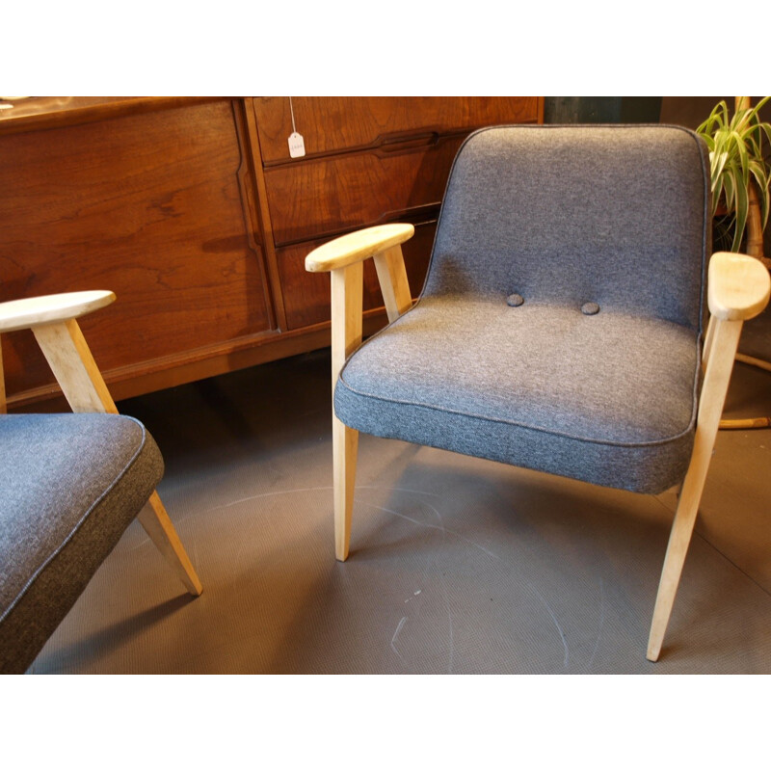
Checking: how far is the string on tag at [295, 137] from my camera right now?
Options: 1.72 meters | 0.94 meters
1.72 meters
Of the two, the armchair backrest at [578, 218] and the tapered wooden leg at [696, 473], which is closest to the camera?
Options: the armchair backrest | the tapered wooden leg
the tapered wooden leg
From where this photo was taken, how far away is the armchair seat cushion at [534, 386]?
Options: 0.62 meters | 2.89 meters | 1.34 meters | 0.29 meters
1.34 meters
The armchair seat cushion at [534, 386], length end to end?
Options: 0.52 meters | 1.07 meters
0.52 meters
How long would the tapered wooden leg at [696, 473] be if I held it up to a ruler?
Options: 0.97 meters | 0.34 meters | 0.68 meters | 0.48 meters
0.48 meters
